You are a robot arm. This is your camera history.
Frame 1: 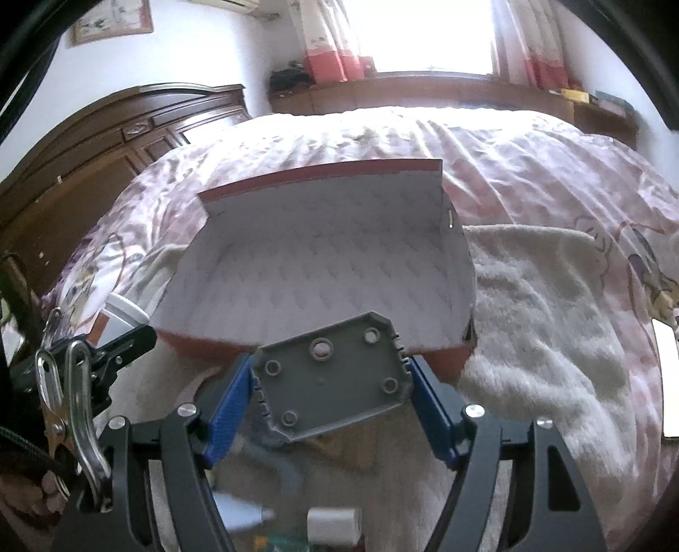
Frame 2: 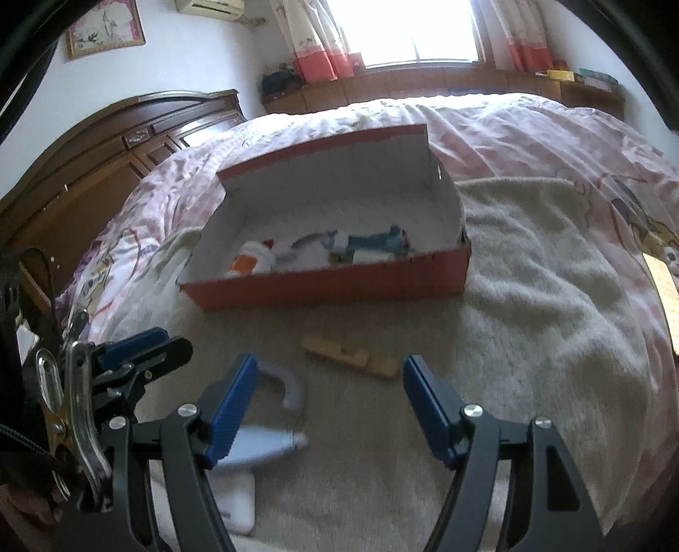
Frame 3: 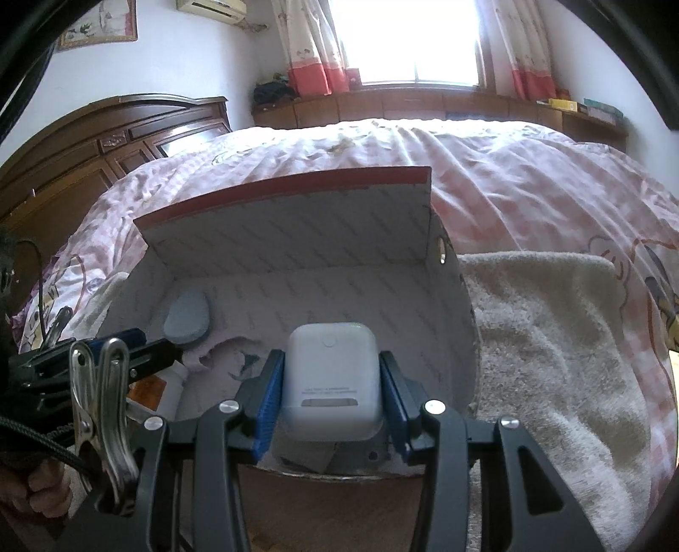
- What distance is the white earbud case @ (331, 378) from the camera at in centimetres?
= 10.1
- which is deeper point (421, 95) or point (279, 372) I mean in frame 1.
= point (421, 95)
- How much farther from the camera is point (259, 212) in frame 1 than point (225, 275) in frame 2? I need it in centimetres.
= 5.2
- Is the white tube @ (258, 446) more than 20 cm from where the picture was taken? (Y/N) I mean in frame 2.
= N
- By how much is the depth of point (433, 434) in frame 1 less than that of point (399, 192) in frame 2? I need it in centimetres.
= 22.5
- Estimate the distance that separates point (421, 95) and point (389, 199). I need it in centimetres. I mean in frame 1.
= 216.0
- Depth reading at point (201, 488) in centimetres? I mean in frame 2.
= 4.3
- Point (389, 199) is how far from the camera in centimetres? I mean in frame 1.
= 24.2
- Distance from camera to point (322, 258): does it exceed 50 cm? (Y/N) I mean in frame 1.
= N
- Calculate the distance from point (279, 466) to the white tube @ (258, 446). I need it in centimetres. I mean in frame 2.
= 2.5
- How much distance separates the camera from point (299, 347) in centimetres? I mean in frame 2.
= 21.2
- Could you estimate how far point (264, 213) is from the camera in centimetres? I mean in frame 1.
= 28.6
